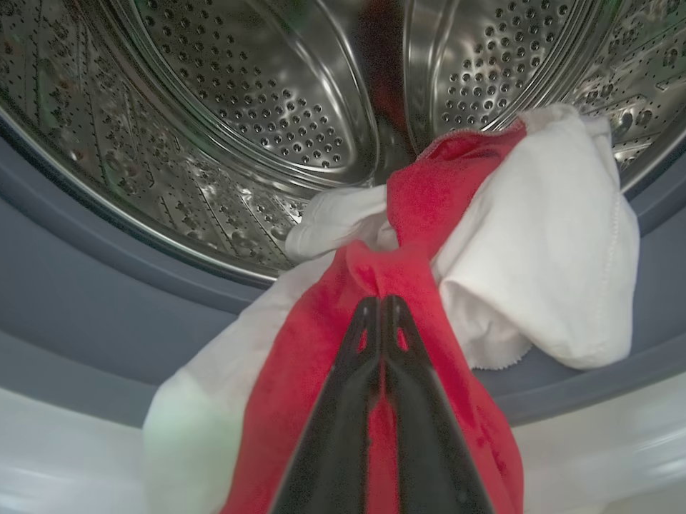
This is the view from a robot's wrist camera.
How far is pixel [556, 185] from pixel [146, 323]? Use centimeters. 18.5 centimeters
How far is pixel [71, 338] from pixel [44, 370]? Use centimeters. 1.4 centimeters
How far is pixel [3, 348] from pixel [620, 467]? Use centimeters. 25.9 centimeters
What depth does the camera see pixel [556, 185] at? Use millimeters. 136 millimeters
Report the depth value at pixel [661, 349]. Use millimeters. 116 millimeters
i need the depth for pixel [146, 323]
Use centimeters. 16.1 centimeters
